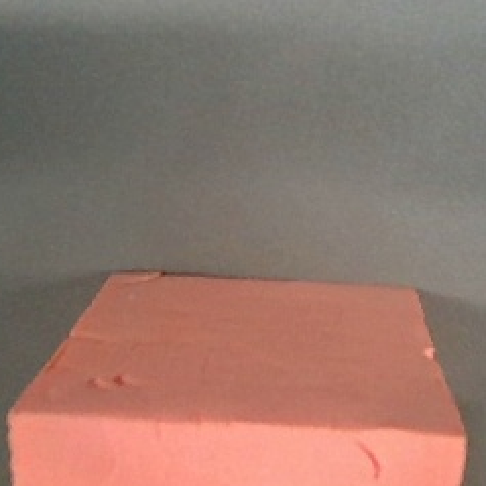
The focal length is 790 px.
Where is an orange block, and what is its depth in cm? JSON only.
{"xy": [238, 452], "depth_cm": 10.9}
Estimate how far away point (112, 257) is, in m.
0.161
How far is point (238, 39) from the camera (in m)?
0.148
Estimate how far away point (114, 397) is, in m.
0.113
